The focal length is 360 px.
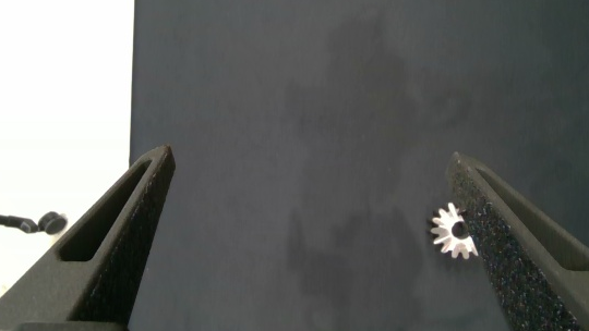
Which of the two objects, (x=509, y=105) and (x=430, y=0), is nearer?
(x=509, y=105)

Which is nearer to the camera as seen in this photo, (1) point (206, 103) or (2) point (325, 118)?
(2) point (325, 118)

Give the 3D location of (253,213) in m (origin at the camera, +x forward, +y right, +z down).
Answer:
(0.393, -0.046, 0.054)

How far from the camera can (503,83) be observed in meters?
0.360

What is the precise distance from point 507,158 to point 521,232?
0.990 ft

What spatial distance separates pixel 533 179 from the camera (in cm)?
34.4

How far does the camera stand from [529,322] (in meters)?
0.085

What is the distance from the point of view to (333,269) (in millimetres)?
370

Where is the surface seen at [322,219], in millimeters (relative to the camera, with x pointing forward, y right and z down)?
(378, 29, 58)

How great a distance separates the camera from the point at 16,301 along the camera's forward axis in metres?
0.064

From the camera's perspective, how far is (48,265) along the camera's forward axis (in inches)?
2.81

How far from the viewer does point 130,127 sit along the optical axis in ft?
1.437

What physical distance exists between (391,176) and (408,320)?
0.472 ft

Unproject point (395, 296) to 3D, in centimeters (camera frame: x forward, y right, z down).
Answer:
(35.5, 10.1, 13.2)

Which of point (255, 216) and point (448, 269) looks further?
point (255, 216)

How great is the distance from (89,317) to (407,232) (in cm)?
33.3

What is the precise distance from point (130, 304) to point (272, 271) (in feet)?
1.008

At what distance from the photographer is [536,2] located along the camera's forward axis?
1.191 feet

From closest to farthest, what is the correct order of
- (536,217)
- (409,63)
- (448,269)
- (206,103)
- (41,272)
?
(41,272)
(536,217)
(448,269)
(409,63)
(206,103)

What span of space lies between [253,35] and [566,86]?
1.072 feet

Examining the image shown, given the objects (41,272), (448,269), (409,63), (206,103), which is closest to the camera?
(41,272)

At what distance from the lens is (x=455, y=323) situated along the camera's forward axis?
0.341 meters

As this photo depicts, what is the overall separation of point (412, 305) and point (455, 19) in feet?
0.975
